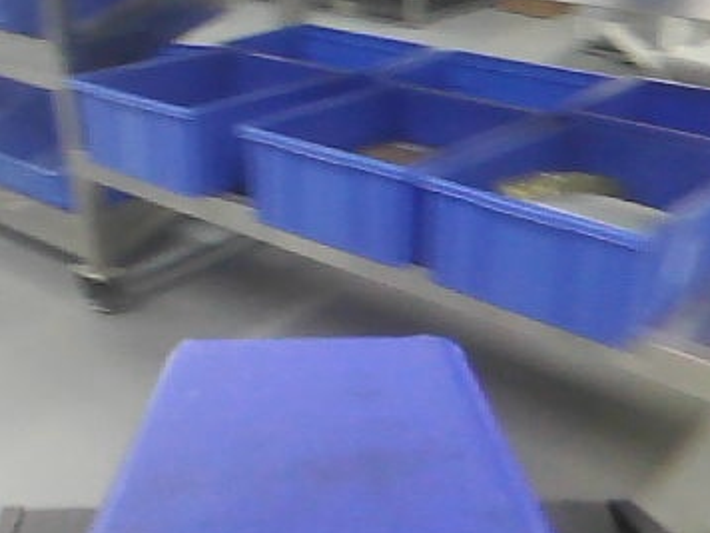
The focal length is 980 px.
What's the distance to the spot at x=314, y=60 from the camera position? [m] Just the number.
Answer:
2.30
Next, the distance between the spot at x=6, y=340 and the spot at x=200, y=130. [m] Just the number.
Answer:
0.71
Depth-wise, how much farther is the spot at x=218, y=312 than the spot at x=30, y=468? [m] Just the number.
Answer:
0.50
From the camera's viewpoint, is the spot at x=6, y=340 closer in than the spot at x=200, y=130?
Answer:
No.
